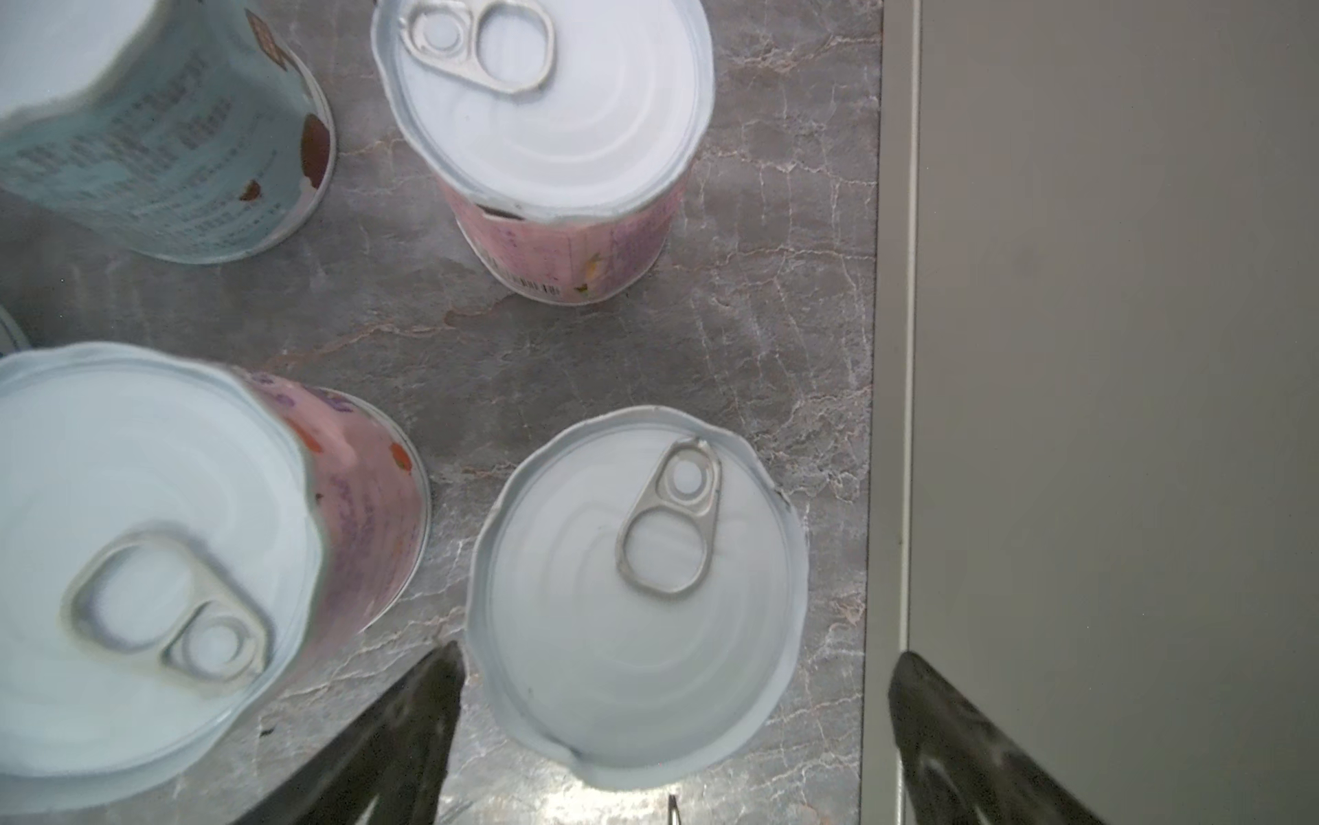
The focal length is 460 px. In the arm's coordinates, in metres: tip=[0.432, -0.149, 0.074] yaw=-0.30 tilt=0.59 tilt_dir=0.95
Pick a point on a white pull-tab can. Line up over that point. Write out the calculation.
White pull-tab can: pixel (636, 600)
Where the gripper would land: (665, 661)
Gap right in the picture ≈ -0.006 m
Gap up in the picture ≈ 0.013 m
Picture right, in the arm's axes = (cos(yaw), sin(yaw)) = (cos(-0.30), sin(-0.30)) = (0.955, -0.296)
Picture up, in the arm's axes = (-sin(yaw), cos(yaw)) = (0.296, 0.955)
Move = gap right * picture right + gap up * picture up = -0.006 * (0.955, -0.296) + 0.013 * (0.296, 0.955) = (-0.002, 0.014) m
Target = tip + move = (0.432, -0.149) + (-0.002, 0.014) = (0.430, -0.135) m
Distance to move = sqrt((-0.002)^2 + 0.014^2) = 0.014 m
Lined up before the move (within 0.02 m)? 0.014 < 0.02, so yes
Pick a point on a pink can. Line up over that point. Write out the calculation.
Pink can: pixel (557, 143)
Where the gripper would land: (665, 661)
Gap right in the picture ≈ -0.024 m
Gap up in the picture ≈ 0.108 m
Picture right, in the arm's axes = (cos(yaw), sin(yaw)) = (cos(-0.30), sin(-0.30)) = (0.955, -0.296)
Picture up, in the arm's axes = (-sin(yaw), cos(yaw)) = (0.296, 0.955)
Move = gap right * picture right + gap up * picture up = -0.024 * (0.955, -0.296) + 0.108 * (0.296, 0.955) = (0.009, 0.110) m
Target = tip + move = (0.432, -0.149) + (0.009, 0.110) = (0.441, -0.039) m
Distance to move = sqrt(0.009^2 + 0.110^2) = 0.110 m
Lined up before the move (within 0.02 m)? 0.110 >= 0.02, so no
